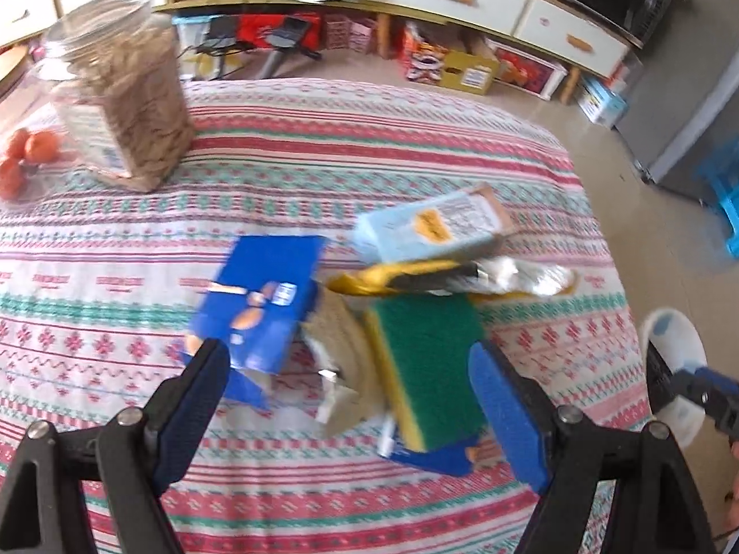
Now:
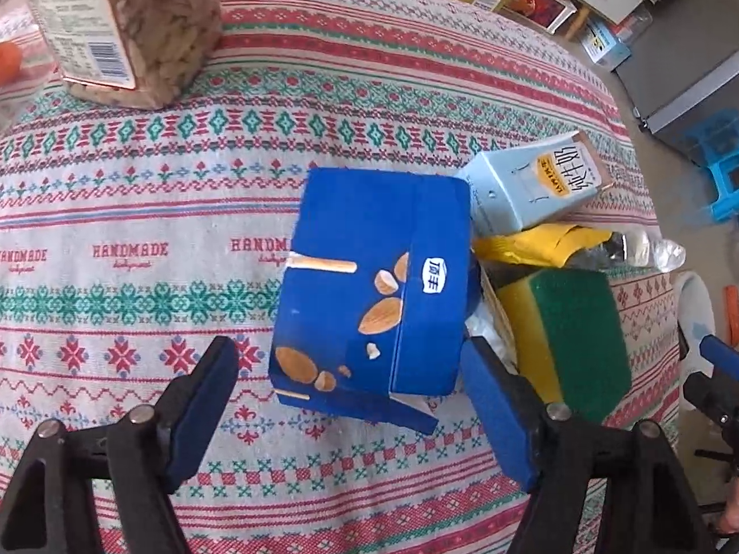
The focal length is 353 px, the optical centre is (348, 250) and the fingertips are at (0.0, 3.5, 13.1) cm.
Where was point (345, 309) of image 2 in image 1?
[227, 316]
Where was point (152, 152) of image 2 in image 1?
[140, 221]
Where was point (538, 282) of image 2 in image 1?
[380, 306]
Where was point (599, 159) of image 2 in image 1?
[506, 208]
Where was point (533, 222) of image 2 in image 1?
[395, 262]
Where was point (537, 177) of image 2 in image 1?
[414, 228]
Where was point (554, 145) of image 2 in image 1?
[444, 201]
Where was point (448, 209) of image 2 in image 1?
[306, 254]
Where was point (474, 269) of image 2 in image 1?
[311, 291]
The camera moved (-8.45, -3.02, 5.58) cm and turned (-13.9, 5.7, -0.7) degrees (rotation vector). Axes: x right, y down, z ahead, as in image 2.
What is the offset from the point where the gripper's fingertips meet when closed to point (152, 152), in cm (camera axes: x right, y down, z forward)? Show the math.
Same point in image 1: (140, 221)
Lens distortion: too large to triangulate
Depth ≈ 15.6 cm
Right of the camera ≈ -10.0 cm
Down from the camera ≈ -5.0 cm
From the fingertips = (right, down, depth) − fingertips = (-10.0, -5.0, 15.6) − (0.0, 3.5, 13.1) = (-10.0, -8.5, 2.5) cm
If I closed now, would that point be between the fingertips? no
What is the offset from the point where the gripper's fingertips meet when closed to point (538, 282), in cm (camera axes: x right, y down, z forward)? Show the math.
Same point in image 1: (380, 306)
Lens distortion: too large to triangulate
Depth ≈ 13.7 cm
Right of the camera ≈ 8.3 cm
Down from the camera ≈ 1.4 cm
From the fingertips = (right, down, depth) − fingertips = (8.3, 1.4, 13.7) − (0.0, 3.5, 13.1) = (8.3, -2.1, 0.6) cm
If I closed now, would that point be between the fingertips? no
